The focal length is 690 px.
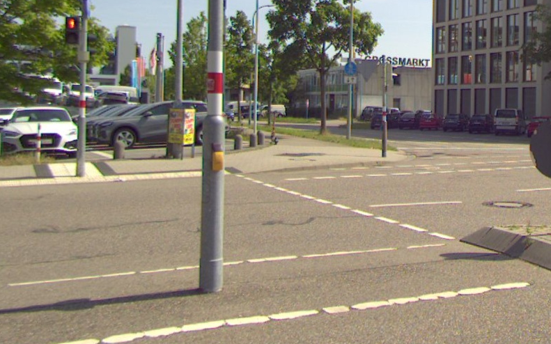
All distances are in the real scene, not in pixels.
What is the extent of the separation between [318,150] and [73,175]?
8.00 m

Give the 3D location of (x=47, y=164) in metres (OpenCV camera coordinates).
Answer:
(-4.71, -0.21, 15.94)

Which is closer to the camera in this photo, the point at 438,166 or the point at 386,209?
the point at 386,209

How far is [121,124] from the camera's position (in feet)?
82.7

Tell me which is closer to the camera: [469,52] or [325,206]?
[325,206]

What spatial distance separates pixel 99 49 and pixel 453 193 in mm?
10349

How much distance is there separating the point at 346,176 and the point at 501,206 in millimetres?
4890

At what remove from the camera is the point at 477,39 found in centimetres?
6952

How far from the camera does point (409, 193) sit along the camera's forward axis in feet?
35.9

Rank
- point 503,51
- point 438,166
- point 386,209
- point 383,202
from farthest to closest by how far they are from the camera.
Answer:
point 503,51, point 438,166, point 383,202, point 386,209

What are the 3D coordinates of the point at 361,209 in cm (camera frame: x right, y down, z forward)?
(116, 48, 928)

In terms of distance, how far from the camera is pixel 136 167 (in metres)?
15.6

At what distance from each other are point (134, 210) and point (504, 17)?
6193 cm

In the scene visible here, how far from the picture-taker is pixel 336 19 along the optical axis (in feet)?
103

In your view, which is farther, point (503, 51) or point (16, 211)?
point (503, 51)

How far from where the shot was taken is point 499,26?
6490cm

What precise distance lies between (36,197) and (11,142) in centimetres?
844

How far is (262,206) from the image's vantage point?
9.65m

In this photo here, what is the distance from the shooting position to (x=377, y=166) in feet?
54.0

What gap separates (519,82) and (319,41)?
35873 millimetres

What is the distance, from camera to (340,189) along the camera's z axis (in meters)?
11.4

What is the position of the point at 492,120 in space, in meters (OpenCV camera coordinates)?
(15.51, -3.44, 47.44)

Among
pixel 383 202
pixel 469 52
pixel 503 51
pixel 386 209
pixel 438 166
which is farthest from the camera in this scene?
pixel 469 52
